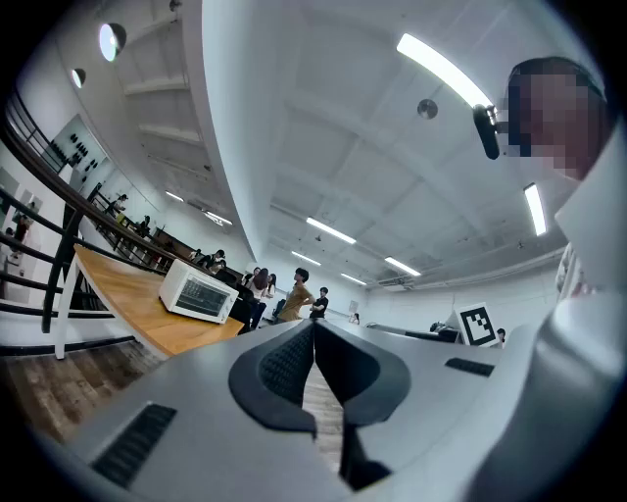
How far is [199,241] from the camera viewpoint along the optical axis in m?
4.95

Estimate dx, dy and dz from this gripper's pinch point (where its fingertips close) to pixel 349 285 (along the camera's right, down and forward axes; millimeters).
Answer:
(1673, 1696, 6416)

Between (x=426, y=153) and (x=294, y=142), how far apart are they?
2.40 meters

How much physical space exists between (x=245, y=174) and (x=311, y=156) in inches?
54.51

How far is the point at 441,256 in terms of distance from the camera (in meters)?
3.74

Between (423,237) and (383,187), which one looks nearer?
(383,187)

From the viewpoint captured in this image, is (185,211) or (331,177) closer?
(331,177)

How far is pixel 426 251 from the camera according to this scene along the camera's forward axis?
3838mm

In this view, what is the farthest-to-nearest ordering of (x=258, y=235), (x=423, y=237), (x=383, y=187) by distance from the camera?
(x=258, y=235), (x=423, y=237), (x=383, y=187)

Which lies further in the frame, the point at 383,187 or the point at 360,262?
the point at 360,262

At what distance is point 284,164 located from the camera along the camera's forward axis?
3034 mm

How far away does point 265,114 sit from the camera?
5.377ft

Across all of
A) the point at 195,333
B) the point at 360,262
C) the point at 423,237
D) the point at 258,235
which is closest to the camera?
the point at 195,333

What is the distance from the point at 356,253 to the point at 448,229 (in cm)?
300.7

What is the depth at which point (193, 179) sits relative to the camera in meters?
4.09

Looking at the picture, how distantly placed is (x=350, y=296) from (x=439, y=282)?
367.6 centimetres

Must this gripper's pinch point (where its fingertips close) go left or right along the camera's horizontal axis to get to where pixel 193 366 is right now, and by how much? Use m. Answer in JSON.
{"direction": "left", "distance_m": 0.063}

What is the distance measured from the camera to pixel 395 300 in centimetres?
531.5

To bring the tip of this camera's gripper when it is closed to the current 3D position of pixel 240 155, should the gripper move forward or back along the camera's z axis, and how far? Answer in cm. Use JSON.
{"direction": "forward", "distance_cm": 158.5}

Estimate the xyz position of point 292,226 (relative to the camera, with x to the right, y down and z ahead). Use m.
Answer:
(-0.691, -0.713, 5.081)

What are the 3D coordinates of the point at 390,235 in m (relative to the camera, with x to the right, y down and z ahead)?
(2.207, -0.331, 3.905)

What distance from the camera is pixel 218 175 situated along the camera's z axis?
1.63 meters

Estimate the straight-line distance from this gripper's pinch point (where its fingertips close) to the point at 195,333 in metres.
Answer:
0.81

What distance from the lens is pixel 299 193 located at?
3.69 m

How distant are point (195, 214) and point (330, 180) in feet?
18.20

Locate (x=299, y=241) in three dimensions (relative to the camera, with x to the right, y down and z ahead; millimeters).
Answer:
(-521, -233, 5884)

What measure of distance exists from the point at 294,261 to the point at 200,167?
15.702 ft
